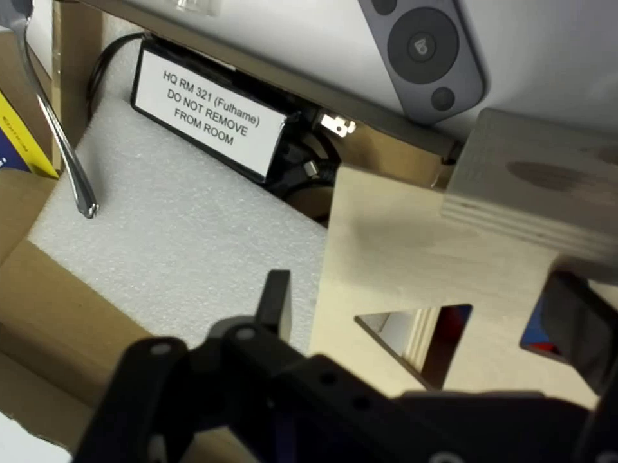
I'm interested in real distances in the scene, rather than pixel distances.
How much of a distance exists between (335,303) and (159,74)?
0.191m

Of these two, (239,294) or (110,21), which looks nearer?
(239,294)

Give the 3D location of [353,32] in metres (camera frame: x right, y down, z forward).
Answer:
(0.026, -0.117, 0.276)

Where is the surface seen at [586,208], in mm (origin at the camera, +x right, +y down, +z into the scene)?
(95, -8, 159)

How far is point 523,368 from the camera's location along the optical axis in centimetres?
17.5

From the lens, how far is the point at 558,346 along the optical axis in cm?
14.7

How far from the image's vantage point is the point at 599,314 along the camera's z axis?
12.5cm

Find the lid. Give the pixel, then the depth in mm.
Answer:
(387, 251), 181 mm

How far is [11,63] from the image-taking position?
1.130 ft

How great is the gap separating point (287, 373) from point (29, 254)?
0.988 ft

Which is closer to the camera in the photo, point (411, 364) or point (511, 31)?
point (411, 364)

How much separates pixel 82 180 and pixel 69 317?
9.0cm

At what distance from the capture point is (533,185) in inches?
6.75

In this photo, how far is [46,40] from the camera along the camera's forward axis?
1.056 feet

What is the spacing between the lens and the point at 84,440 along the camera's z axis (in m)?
0.083

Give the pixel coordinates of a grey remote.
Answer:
(425, 58)

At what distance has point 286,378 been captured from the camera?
0.300ft

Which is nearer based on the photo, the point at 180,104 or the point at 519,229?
the point at 519,229
